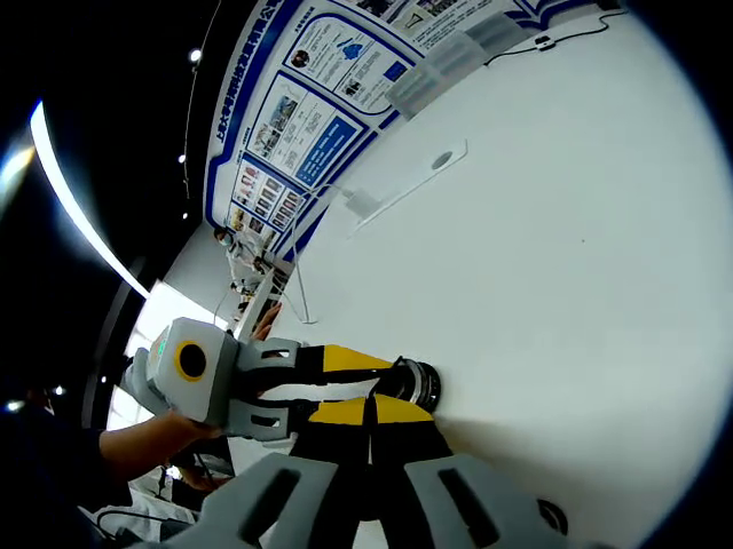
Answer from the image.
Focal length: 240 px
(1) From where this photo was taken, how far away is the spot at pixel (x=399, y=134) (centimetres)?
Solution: Close to 73.6 centimetres.
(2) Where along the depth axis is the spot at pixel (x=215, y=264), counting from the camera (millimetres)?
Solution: It's roughly 3764 millimetres from the lens.
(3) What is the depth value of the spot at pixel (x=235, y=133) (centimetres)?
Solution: It's roughly 203.9 centimetres from the lens.
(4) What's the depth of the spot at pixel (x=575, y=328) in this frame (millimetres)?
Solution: The spot at pixel (x=575, y=328) sits about 86 millimetres away.
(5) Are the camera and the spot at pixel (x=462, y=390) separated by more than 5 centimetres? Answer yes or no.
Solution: yes
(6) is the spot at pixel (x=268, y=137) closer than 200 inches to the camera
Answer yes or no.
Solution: yes
